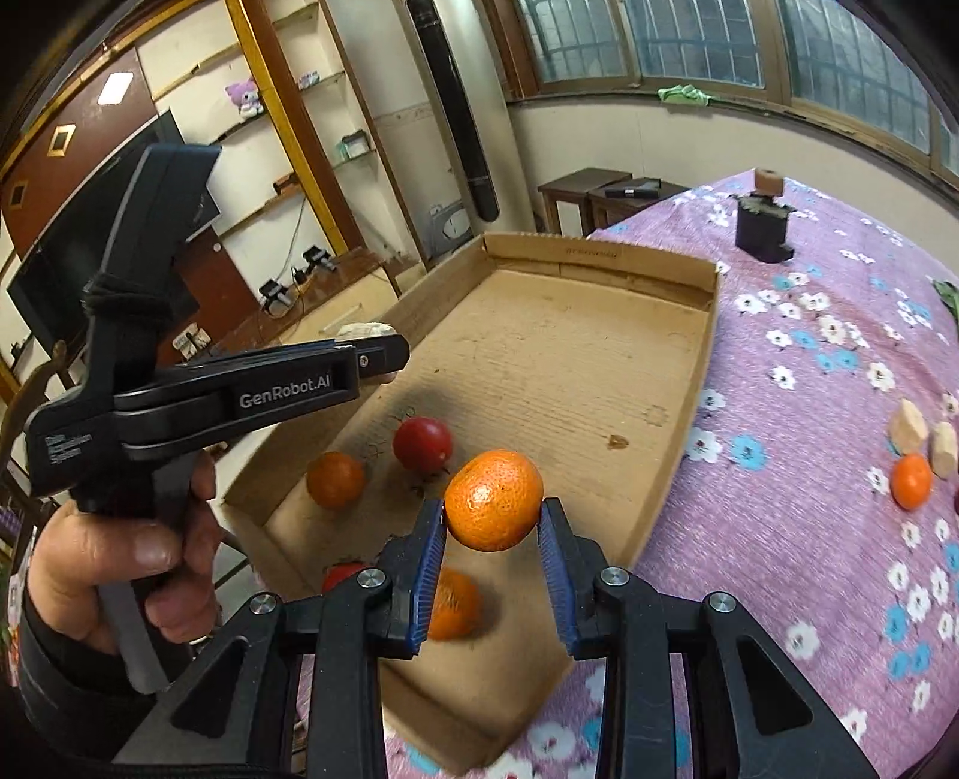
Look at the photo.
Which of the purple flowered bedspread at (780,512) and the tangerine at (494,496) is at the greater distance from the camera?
the purple flowered bedspread
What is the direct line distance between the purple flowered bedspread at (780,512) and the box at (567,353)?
roughly 16.1 cm
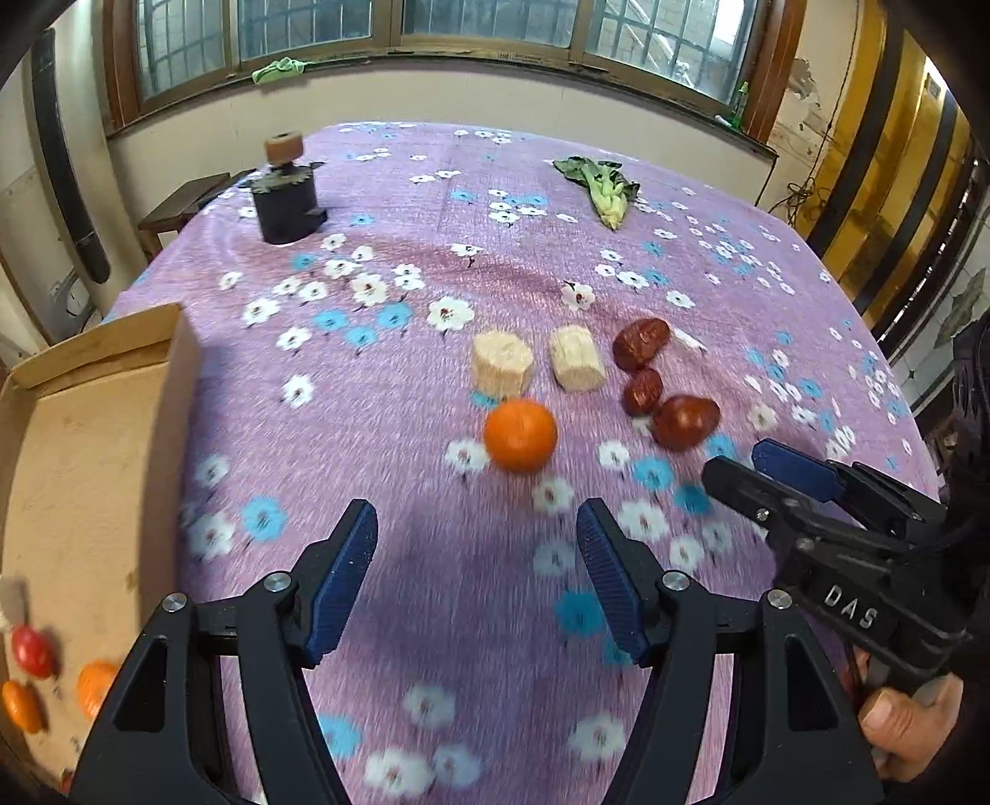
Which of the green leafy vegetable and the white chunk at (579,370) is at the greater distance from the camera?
the green leafy vegetable
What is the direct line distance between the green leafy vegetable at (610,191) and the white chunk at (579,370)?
roughly 27.6 cm
